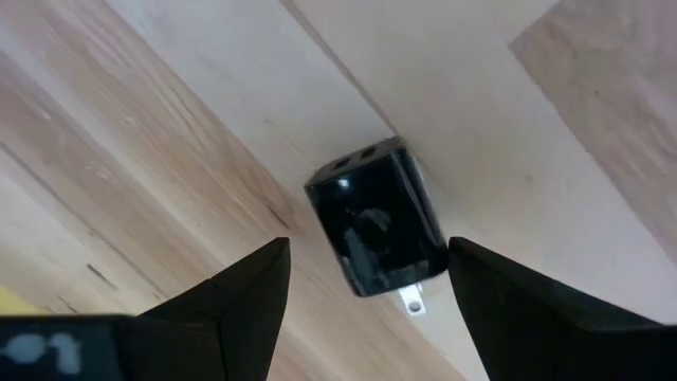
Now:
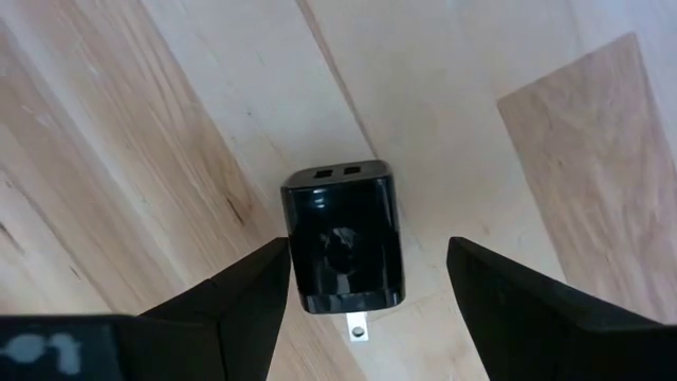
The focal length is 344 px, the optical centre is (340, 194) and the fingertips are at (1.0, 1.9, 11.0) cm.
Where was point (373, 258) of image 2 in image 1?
[405, 233]
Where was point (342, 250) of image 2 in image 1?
[375, 230]
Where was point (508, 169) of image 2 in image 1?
[538, 112]
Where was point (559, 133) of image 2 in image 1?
[587, 61]
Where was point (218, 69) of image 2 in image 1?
[229, 88]
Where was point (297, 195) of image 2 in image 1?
[320, 189]
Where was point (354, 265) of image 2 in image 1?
[388, 243]
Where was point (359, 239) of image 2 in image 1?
[386, 217]
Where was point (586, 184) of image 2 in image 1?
[634, 106]
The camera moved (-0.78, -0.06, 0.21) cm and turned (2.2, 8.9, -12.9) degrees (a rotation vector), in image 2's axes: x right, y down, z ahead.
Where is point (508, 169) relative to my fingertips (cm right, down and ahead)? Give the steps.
Same point in image 1: (538, 112)
Lens distortion: small
Corrected for the turn = (538, 112) rotated by (-2.2, -8.9, 12.9) degrees = (482, 168)
Disparity in x = 482 - 508 = -26 px
Pixels from centre = 482 - 340 = 142 px
Depth = (focal length · move right - pixels from centre · move ahead) / disparity = (344 · (-0.78) - 142 · 0.21) / (-26) = (-268.32 - 29.82) / (-26) = -298.14 / (-26) = 11.5 cm
Right of the camera = (x - centre x) · depth / focal length = (508 - 340) · 11.5 / 344 = 5.6 cm
Down from the camera = (y - centre y) · depth / focal length = (169 - 194) · 11.5 / 344 = -0.8 cm
Offset = (right, down, depth) - fingertips = (5.6, -0.8, 11.5) - (1.0, 1.9, 11.0) = (4.6, -2.7, 0.5) cm
Between the fingers? no
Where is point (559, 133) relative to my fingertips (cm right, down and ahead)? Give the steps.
Same point in image 1: (587, 61)
Lens distortion: small
Corrected for the turn = (587, 61) rotated by (-2.2, -8.9, 12.9) degrees = (531, 134)
Disparity in x = 531 - 559 = -28 px
Pixels from centre = 531 - 340 = 191 px
Depth = (focal length · move right - pixels from centre · move ahead) / disparity = (344 · (-0.78) - 191 · 0.21) / (-28) = (-268.32 - 40.11) / (-28) = -308.43 / (-28) = 11.0 cm
Right of the camera = (x - centre x) · depth / focal length = (559 - 340) · 11.0 / 344 = 7.0 cm
Down from the camera = (y - centre y) · depth / focal length = (133 - 194) · 11.0 / 344 = -2.0 cm
Offset = (right, down, depth) - fingertips = (7.0, -2.0, 11.0) - (1.0, 1.9, 11.0) = (6.0, -3.9, 0.0) cm
Between the fingers? no
